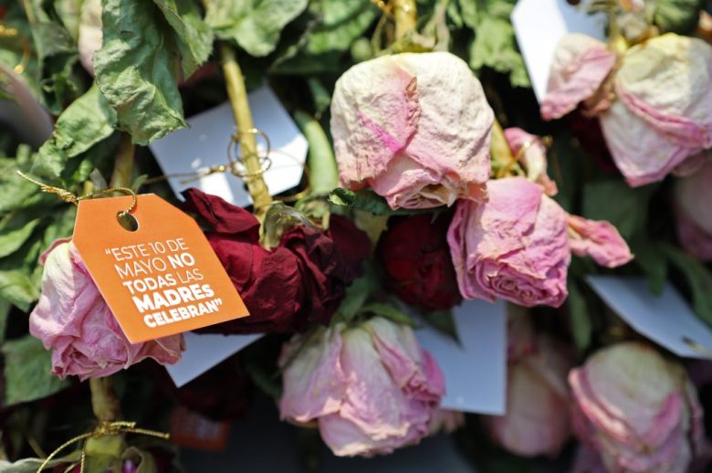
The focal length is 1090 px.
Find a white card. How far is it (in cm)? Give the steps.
Pixel: (218, 140)
Edge pixels: (156, 158), (306, 140)
Size in the image = √((306 − 156)² + (158 − 140)²) = 151 px
Actual size ≈ 4.7 cm
Distance = focal length × actual size / size in the image = 1090 × 4.7 / 151 = 33.9 cm
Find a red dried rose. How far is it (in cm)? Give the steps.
Pixel: (280, 268)
Edge pixels: (185, 206), (344, 290)
Size in the image = √((344 − 185)² + (290 − 206)²) = 180 px
Actual size ≈ 4.9 cm
Distance = focal length × actual size / size in the image = 1090 × 4.9 / 180 = 29.7 cm
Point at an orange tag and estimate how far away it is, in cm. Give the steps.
Pixel: (154, 268)
Edge pixels: (79, 208), (229, 320)
Size in the image = √((229 − 79)² + (320 − 208)²) = 187 px
Actual size ≈ 4.8 cm
Distance = focal length × actual size / size in the image = 1090 × 4.8 / 187 = 28.0 cm
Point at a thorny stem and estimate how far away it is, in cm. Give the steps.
Pixel: (244, 131)
Edge pixels: (224, 43), (262, 218)
Size in the image = √((262 − 224)² + (218 − 43)²) = 179 px
Actual size ≈ 5.5 cm
Distance = focal length × actual size / size in the image = 1090 × 5.5 / 179 = 33.5 cm
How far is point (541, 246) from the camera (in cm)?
30.8
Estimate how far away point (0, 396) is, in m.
0.327
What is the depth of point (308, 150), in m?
0.349
